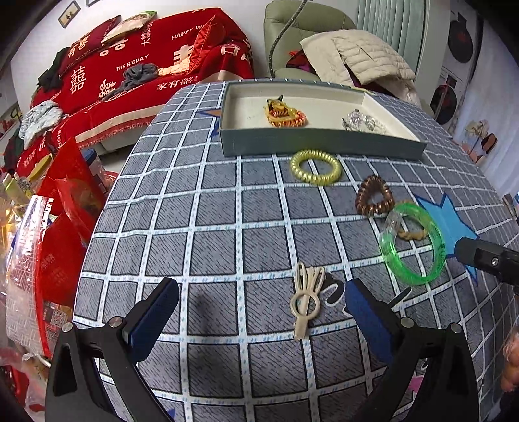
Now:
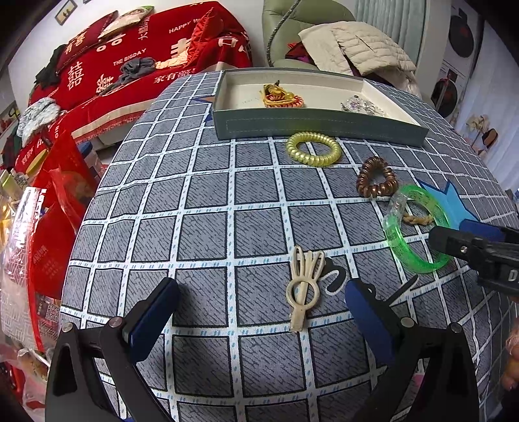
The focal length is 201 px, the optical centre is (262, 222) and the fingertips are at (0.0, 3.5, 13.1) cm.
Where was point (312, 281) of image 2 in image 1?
[313, 294]
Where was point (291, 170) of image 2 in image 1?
[294, 189]
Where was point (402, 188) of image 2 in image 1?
[398, 205]
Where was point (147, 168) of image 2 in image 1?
[156, 183]
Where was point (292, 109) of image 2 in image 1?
[295, 128]
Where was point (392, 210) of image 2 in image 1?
[388, 228]
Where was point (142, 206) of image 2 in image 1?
[153, 221]
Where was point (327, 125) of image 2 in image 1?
[328, 142]
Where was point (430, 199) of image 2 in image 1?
[425, 215]
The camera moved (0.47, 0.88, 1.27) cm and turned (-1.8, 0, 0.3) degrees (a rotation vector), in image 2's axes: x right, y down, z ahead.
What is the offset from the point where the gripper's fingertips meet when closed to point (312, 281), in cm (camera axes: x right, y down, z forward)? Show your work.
Same point in image 1: (313, 294)
Lens distortion: small
Corrected for the turn = (313, 294) rotated by (1.8, 0, -0.3) degrees = (313, 287)
Shift in y = 287 - 281 = 6 px, too small to triangulate
Depth: about 11.2 cm
Right of the camera: about 3.0 cm
Down from the camera: about 3.5 cm
From the fingertips = (right, down, depth) - fingertips = (3.0, 3.5, 11.2) - (0.0, 3.5, 13.1) = (3.0, 0.0, -1.9) cm
Between the fingers? maybe
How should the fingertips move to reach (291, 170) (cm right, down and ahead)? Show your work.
Same point in image 1: (294, 189)
Lens distortion: too large to triangulate
Depth: about 17.3 cm
Right of the camera: about 2.6 cm
Down from the camera: about -4.6 cm
From the fingertips = (right, down, depth) - fingertips = (2.6, -4.6, 17.3) - (0.0, 3.5, 13.1) = (2.6, -8.1, 4.2) cm
Between the fingers? no
